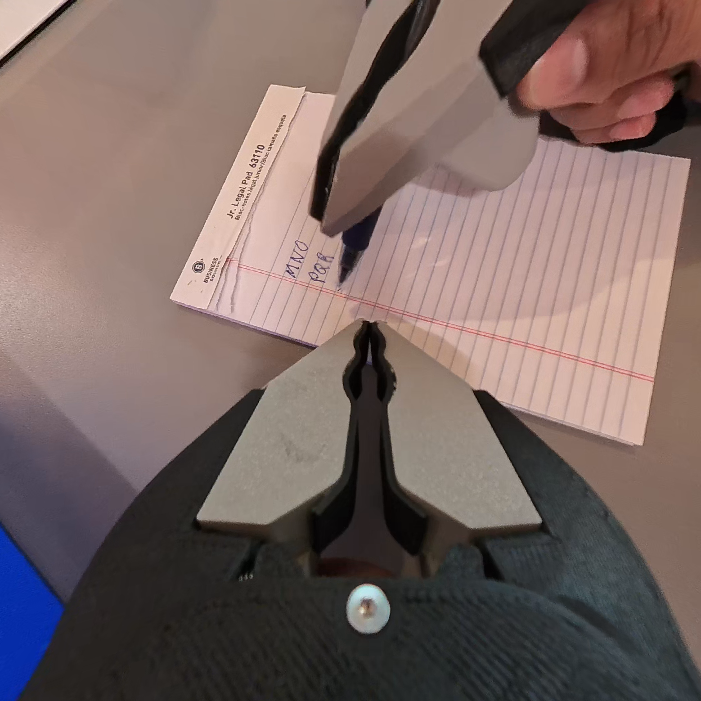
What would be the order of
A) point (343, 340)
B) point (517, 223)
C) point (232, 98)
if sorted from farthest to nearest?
point (232, 98) → point (517, 223) → point (343, 340)

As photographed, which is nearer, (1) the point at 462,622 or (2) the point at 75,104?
(1) the point at 462,622

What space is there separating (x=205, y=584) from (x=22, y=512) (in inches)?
6.47

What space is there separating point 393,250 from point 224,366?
0.092 metres

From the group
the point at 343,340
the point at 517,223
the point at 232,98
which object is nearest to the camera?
the point at 343,340

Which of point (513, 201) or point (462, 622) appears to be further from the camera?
point (513, 201)

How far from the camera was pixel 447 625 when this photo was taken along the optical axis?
0.047 meters

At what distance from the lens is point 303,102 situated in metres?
0.196

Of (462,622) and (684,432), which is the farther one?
(684,432)

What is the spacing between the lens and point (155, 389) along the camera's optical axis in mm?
169

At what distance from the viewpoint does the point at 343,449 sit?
7.9cm

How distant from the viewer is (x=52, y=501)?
16.4 centimetres

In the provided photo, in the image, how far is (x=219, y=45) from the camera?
217mm

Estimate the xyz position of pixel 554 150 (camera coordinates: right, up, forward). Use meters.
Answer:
(0.095, 0.093, 0.164)

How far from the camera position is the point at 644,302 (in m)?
0.141

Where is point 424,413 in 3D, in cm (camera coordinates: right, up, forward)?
(1.8, -1.6, 8.7)

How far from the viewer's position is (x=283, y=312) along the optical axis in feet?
0.546

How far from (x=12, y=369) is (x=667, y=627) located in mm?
249

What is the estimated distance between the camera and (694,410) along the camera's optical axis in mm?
128

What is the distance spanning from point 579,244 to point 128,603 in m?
0.183

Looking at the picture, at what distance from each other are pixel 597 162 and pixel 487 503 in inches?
6.74

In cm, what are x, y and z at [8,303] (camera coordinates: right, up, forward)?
(-17.1, 2.3, 19.5)

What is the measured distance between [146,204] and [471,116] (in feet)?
0.563
